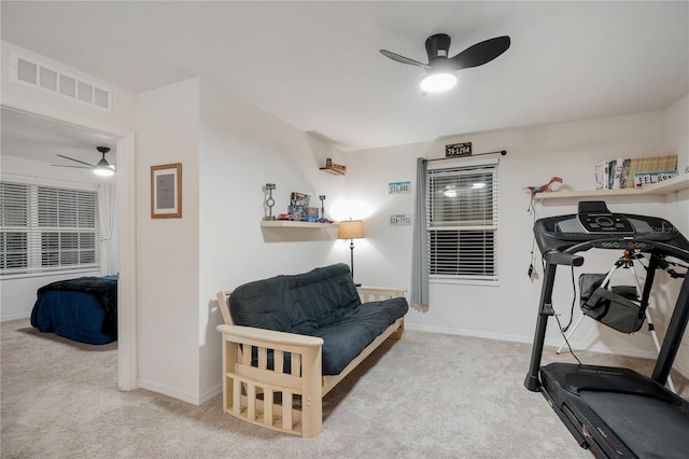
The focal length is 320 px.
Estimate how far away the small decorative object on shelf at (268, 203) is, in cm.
306.4
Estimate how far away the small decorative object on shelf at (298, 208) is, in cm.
346.7
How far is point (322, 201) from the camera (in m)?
3.965
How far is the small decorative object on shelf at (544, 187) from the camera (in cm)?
337.9
